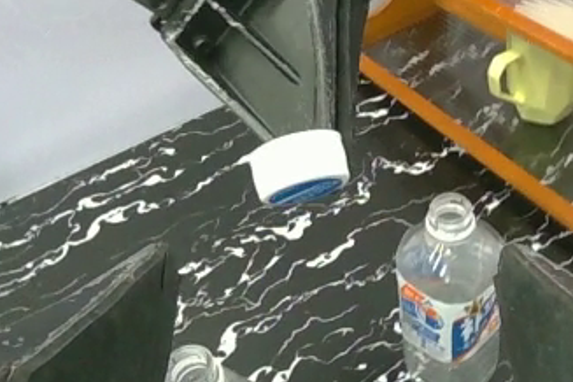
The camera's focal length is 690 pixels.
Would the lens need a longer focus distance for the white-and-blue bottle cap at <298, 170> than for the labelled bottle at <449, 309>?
No
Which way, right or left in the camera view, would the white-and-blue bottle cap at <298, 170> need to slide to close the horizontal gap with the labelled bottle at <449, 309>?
Right
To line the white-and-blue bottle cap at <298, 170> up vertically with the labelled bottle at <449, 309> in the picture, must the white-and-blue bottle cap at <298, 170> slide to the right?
Yes
